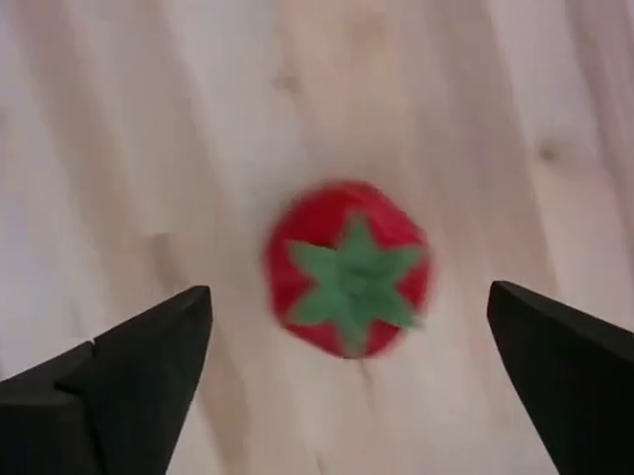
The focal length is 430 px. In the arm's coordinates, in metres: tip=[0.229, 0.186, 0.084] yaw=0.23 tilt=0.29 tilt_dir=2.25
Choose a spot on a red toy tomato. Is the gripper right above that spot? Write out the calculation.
Red toy tomato: pixel (349, 269)
Spot straight below the gripper: (365, 282)
Error right in the image ~ -0.005 m
Error up in the image ~ 0.003 m
Image right, in the arm's axes = (cos(yaw), sin(yaw)) = (cos(0.23), sin(0.23)) = (0.974, 0.228)
Image up, in the arm's axes = (-sin(yaw), cos(yaw)) = (-0.228, 0.974)
Move = error right * image right + error up * image up = -0.005 * (0.974, 0.228) + 0.003 * (-0.228, 0.974) = (-0.006, 0.002) m
Goal = tip + move = (0.229, 0.186) + (-0.006, 0.002) = (0.223, 0.188) m
Distance to move = sqrt((-0.006)**2 + 0.002**2) = 0.006 m
Lined up (within 0.02 m)? 0.006 < 0.02, so yes
